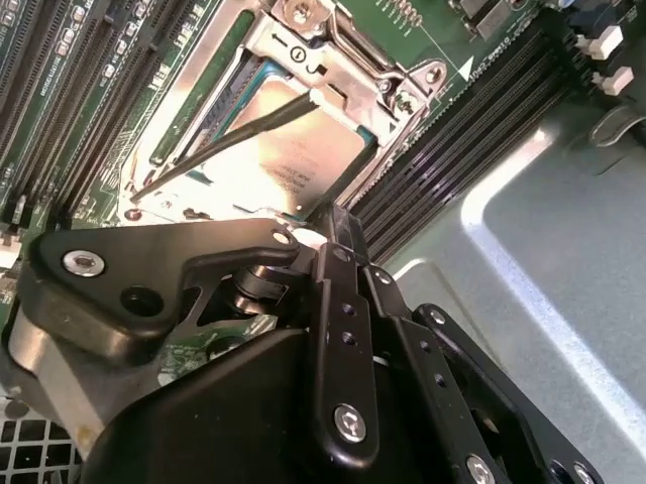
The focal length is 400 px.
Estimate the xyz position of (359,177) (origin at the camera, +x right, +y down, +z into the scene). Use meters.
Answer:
(0.014, -0.023, 0.146)

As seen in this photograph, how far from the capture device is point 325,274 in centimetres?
10.2

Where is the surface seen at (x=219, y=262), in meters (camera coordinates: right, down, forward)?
(-0.023, 0.005, 0.090)

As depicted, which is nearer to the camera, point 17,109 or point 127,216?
point 17,109

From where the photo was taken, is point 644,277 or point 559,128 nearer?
point 644,277

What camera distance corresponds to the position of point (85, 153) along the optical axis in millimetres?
110

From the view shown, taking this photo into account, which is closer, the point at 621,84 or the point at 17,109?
the point at 17,109

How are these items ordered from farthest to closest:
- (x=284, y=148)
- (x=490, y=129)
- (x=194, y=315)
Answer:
(x=490, y=129)
(x=284, y=148)
(x=194, y=315)

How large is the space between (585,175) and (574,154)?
0.010 meters

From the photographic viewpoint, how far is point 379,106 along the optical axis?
0.405ft

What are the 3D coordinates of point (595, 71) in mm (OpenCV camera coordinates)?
(91, -57, 132)

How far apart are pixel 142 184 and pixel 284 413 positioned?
0.087 meters

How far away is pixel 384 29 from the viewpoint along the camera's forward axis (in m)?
0.113

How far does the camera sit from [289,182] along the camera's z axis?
133 millimetres

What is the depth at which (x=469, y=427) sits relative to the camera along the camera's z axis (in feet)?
0.233

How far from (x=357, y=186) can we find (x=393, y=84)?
4.0 centimetres

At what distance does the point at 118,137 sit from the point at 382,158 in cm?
8.6

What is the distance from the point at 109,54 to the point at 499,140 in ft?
0.452

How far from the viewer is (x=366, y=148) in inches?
5.33

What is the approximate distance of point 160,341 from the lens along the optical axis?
67 mm

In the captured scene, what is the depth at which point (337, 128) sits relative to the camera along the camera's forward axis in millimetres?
124

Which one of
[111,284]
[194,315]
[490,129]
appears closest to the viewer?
[111,284]

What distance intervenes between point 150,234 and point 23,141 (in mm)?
50
